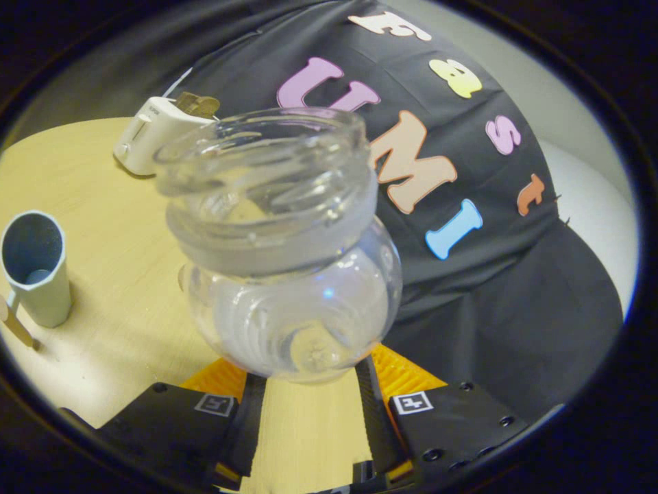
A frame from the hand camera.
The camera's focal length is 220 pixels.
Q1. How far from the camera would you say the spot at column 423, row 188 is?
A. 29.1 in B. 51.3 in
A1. A

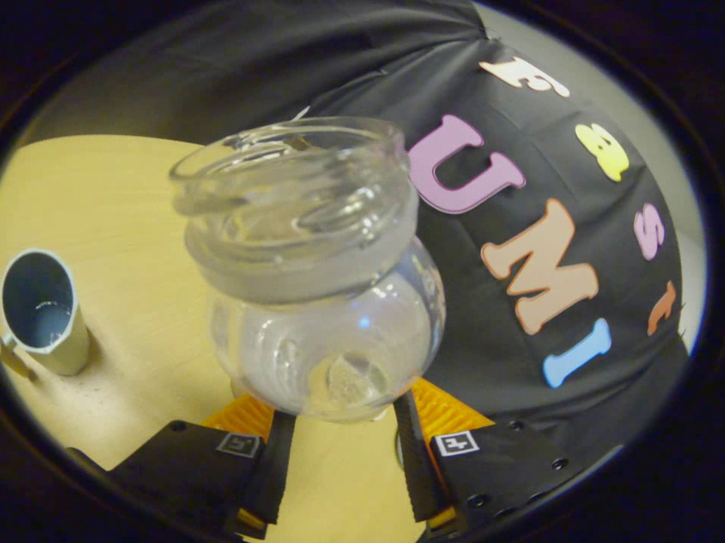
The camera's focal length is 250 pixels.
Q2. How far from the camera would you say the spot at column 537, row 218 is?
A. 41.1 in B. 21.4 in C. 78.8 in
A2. B

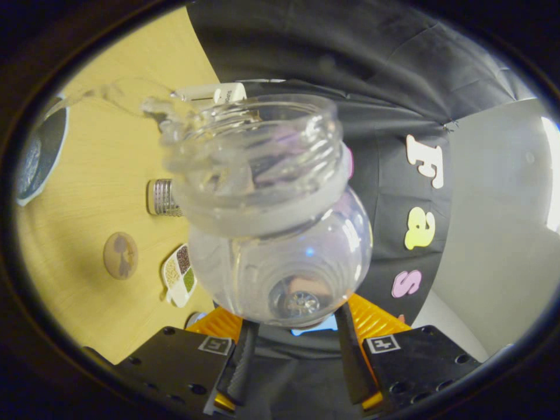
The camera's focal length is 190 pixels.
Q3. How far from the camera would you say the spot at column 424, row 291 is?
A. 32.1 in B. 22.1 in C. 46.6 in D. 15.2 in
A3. A

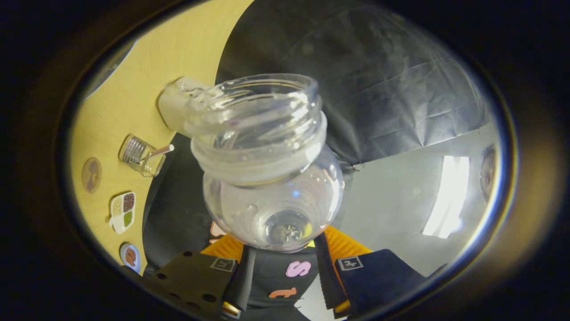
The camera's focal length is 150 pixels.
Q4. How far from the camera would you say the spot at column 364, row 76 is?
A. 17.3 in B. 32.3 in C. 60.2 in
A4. A

